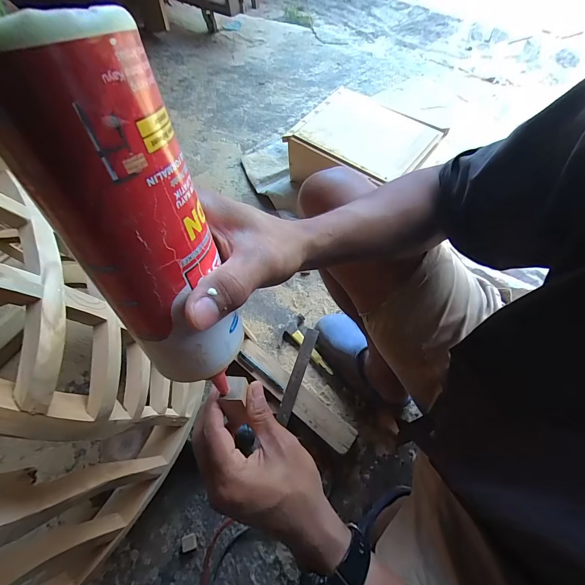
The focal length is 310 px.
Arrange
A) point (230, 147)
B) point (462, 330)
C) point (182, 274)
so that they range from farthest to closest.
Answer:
point (230, 147) > point (462, 330) > point (182, 274)

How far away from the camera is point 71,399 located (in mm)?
311

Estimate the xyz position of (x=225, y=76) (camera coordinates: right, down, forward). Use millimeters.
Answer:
(-288, -932, 1351)

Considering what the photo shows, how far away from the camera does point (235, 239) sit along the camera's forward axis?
0.197 metres

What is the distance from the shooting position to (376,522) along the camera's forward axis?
565mm

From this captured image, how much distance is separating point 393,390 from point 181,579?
0.537 metres

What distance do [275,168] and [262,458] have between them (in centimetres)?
96.1

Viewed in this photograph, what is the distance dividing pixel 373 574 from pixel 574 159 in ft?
1.105

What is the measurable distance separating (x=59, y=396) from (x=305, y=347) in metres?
0.470

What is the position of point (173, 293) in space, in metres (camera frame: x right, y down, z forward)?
(-0.061, 0.001, 0.160)

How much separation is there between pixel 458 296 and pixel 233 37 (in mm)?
1709

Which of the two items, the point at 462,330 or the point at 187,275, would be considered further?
the point at 462,330

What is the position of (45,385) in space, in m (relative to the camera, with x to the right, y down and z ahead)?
(-0.203, 0.077, 0.259)

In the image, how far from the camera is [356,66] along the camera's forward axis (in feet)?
4.260

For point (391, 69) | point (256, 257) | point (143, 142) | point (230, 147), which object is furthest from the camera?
point (391, 69)

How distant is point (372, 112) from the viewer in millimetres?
1001

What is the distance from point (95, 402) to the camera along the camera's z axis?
31.2 centimetres

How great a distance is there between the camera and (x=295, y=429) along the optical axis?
679 millimetres

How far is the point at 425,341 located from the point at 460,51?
173.9 centimetres

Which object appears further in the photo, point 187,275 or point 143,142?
point 187,275

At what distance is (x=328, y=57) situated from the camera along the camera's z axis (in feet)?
4.449

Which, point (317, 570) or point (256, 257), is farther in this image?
point (317, 570)

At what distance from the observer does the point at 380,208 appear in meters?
0.301
